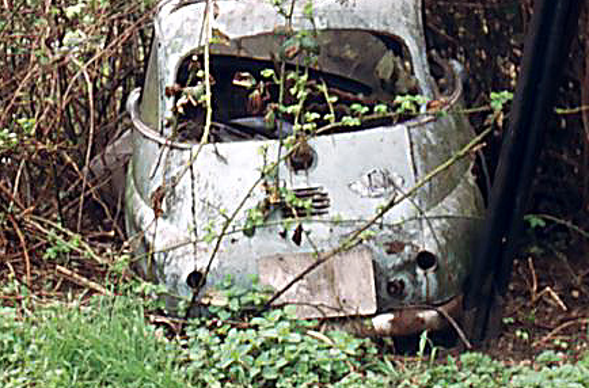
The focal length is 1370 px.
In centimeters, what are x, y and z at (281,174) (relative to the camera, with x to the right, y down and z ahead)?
(-7, -11, 743)

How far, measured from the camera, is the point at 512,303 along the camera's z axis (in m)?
8.30

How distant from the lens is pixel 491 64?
9.25 metres

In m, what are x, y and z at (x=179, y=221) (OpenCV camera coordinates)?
(-0.62, 0.15, 7.44)

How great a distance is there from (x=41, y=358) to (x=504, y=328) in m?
2.77

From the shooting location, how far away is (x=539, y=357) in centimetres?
709

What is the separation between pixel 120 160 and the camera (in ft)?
29.3

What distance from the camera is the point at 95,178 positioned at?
9091 millimetres

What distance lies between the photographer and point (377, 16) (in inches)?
314

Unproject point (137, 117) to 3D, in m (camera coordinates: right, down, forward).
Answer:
(-0.95, -0.47, 8.34)

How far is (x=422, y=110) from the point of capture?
24.5ft

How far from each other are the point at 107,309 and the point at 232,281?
26.2 inches

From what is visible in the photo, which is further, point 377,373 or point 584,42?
point 584,42

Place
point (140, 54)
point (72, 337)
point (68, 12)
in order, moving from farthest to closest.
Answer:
point (140, 54)
point (68, 12)
point (72, 337)

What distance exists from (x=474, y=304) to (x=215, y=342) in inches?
61.2

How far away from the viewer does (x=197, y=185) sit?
7508 mm

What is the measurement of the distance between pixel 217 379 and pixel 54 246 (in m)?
2.27

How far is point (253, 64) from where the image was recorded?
830cm

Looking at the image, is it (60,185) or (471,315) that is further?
(60,185)

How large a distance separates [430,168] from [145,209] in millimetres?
1610

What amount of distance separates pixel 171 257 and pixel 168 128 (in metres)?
0.85

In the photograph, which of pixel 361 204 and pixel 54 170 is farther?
pixel 54 170

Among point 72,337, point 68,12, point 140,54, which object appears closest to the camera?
point 72,337
